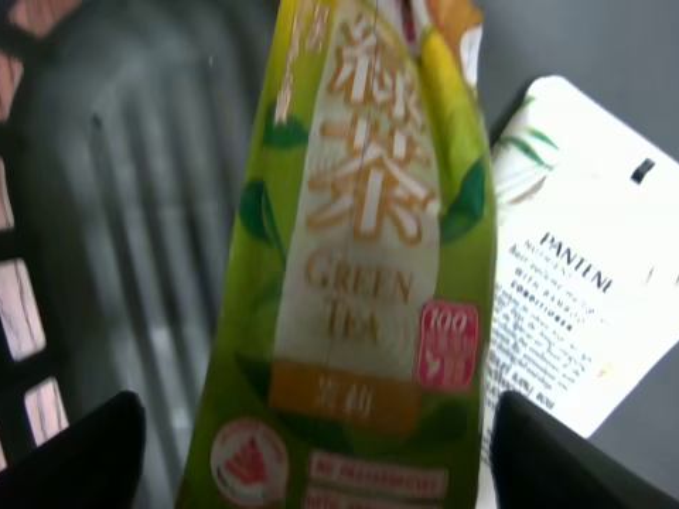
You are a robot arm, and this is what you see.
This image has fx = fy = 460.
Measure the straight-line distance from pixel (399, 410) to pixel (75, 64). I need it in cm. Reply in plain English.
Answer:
About 13.2 cm.
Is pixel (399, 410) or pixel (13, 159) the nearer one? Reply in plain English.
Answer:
pixel (399, 410)
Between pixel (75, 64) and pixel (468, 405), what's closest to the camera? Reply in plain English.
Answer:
pixel (468, 405)
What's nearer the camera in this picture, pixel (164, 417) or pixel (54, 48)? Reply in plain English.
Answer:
Pixel (54, 48) is closest.
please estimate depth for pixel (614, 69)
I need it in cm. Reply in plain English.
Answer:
Its depth is about 14.3 cm.
